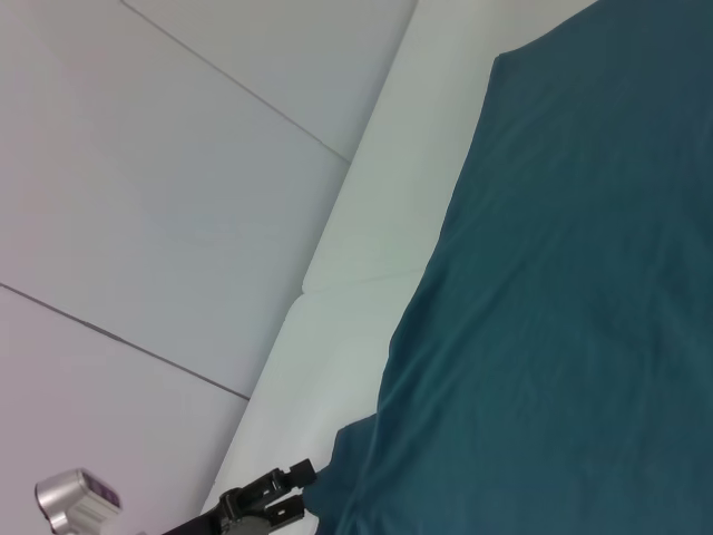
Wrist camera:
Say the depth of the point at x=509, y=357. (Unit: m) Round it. 0.51
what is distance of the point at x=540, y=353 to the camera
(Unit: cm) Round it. 49
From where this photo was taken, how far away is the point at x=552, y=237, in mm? 540
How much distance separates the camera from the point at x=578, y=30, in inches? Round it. 26
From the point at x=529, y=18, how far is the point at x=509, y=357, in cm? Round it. 43
